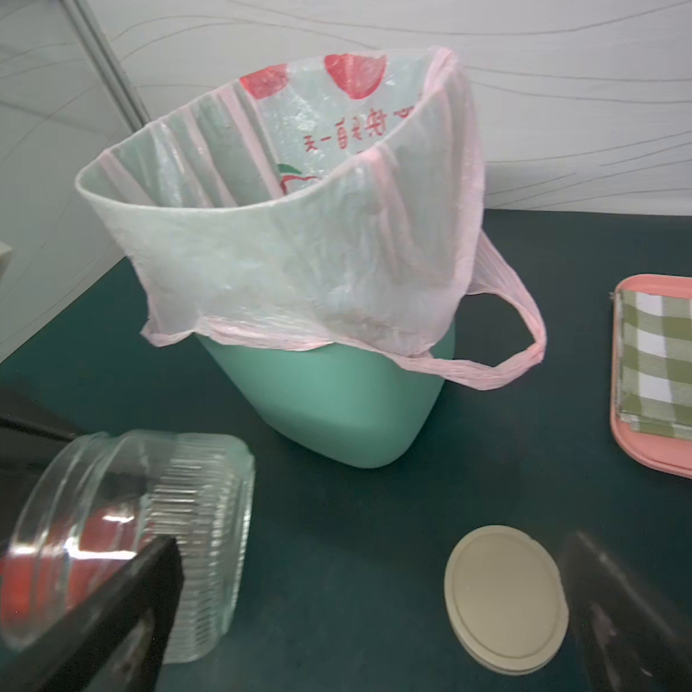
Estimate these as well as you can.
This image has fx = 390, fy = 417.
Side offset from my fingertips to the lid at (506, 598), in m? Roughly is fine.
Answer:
Just about 0.09 m to the right.
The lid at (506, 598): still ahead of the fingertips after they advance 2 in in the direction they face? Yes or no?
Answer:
yes
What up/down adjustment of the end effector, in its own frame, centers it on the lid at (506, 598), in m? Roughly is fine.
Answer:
Move the gripper 0.18 m down.
